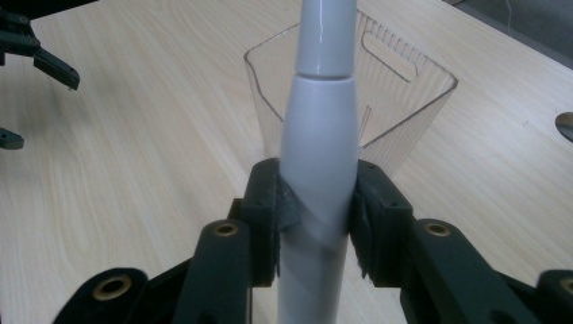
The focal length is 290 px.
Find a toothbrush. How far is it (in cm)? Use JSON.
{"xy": [319, 146], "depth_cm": 8.1}
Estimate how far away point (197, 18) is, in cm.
42.1
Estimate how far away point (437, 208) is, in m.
0.251
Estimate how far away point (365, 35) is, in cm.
22.1
